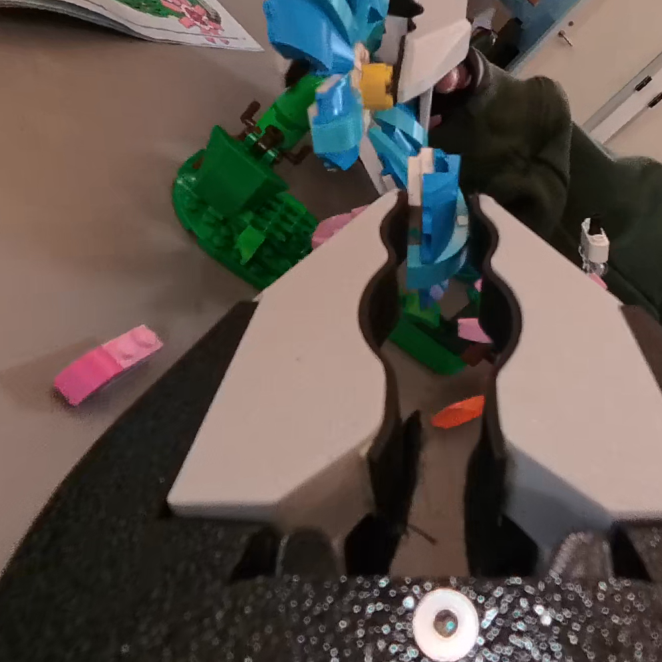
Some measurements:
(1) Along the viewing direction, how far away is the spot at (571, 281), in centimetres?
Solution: 9.3
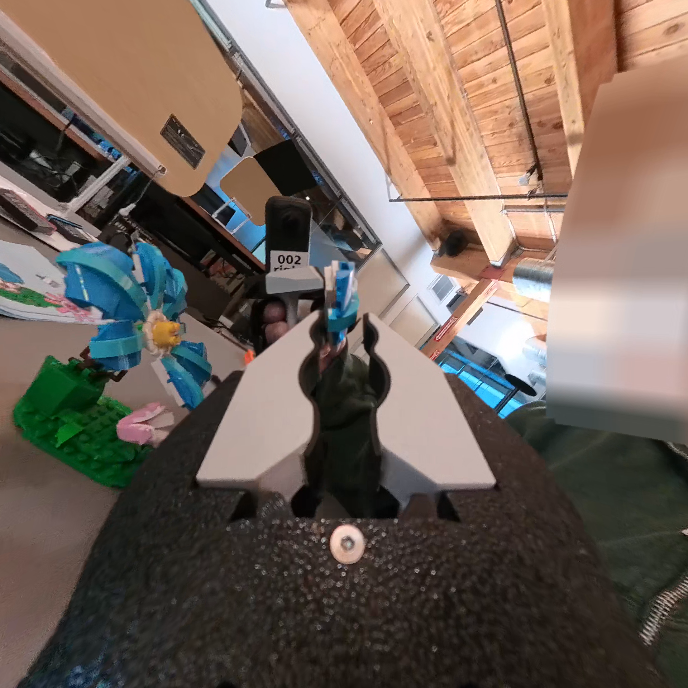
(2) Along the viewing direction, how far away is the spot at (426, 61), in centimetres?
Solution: 257.5
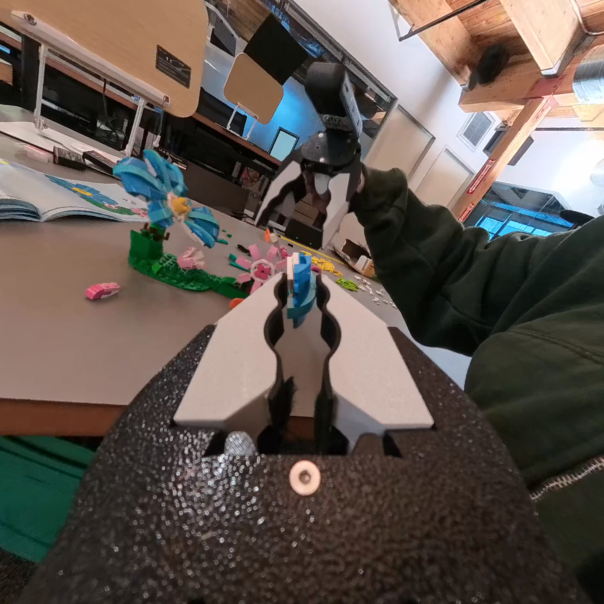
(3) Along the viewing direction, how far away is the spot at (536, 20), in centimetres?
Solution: 250.2
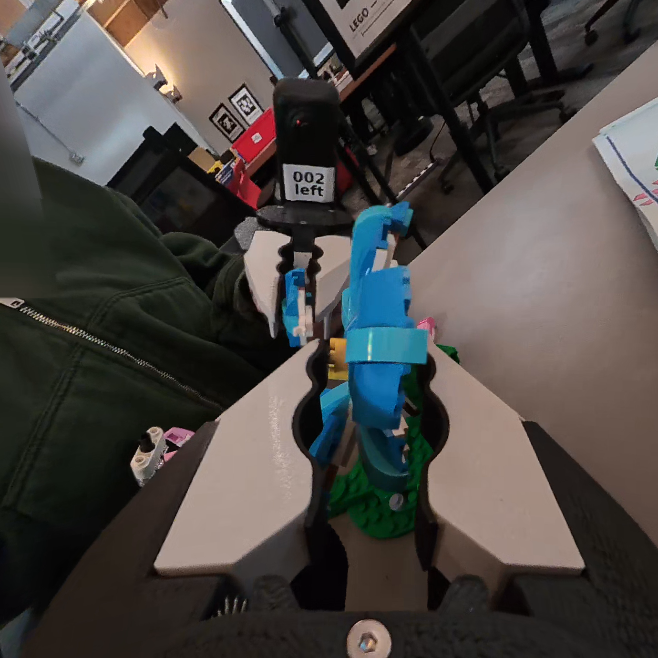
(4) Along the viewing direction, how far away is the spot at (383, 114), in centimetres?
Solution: 342.7
